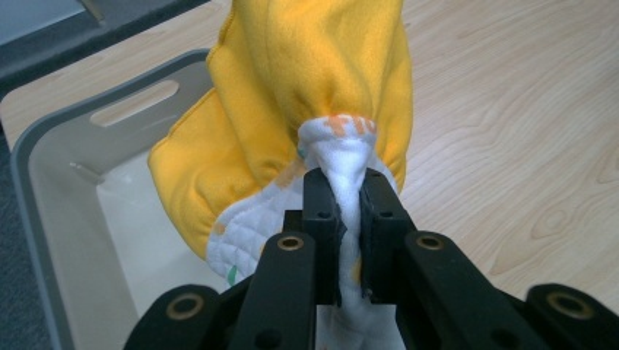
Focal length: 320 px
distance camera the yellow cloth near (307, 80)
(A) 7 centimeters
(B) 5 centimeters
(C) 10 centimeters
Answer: (C) 10 centimeters
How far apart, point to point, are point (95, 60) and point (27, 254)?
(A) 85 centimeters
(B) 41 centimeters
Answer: (A) 85 centimeters
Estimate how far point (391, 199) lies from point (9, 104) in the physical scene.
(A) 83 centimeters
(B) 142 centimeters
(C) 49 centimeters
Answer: (C) 49 centimeters
